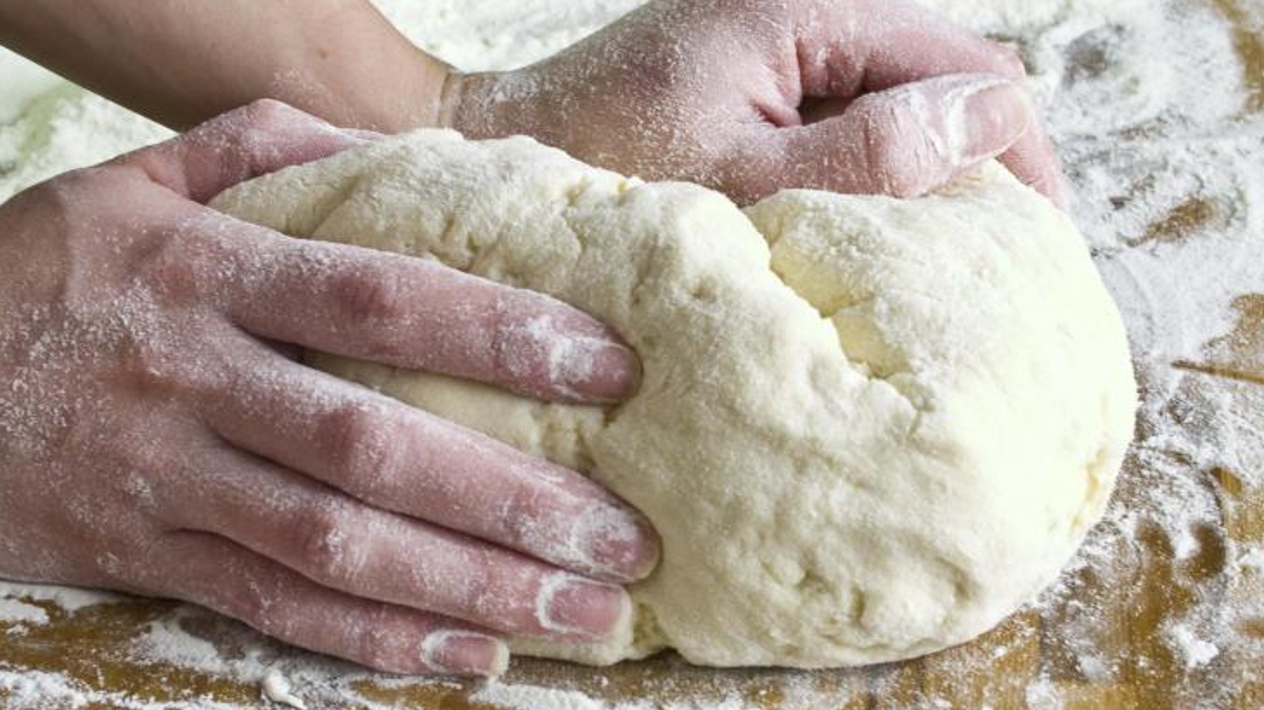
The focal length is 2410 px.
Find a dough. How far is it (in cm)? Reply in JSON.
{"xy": [776, 381], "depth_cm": 49.9}
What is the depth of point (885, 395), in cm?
50.0
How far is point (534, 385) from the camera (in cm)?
50.9
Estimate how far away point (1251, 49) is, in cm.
73.5
